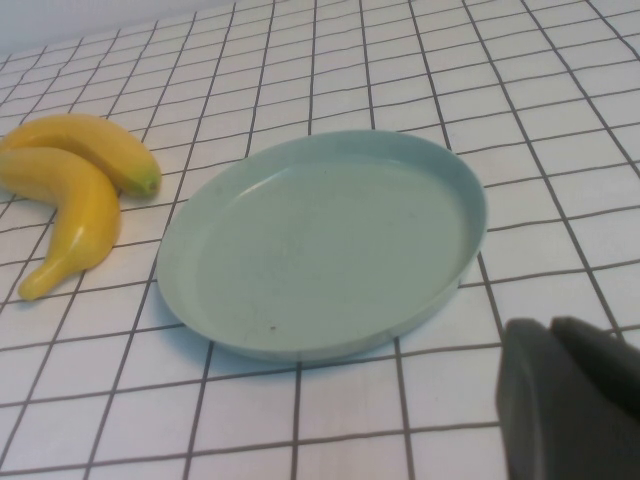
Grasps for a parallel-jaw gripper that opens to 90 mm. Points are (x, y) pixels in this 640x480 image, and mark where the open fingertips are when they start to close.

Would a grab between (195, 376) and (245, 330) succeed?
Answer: Yes

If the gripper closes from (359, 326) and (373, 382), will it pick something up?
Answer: Yes

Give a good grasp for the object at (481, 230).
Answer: [[166, 356], [233, 309]]

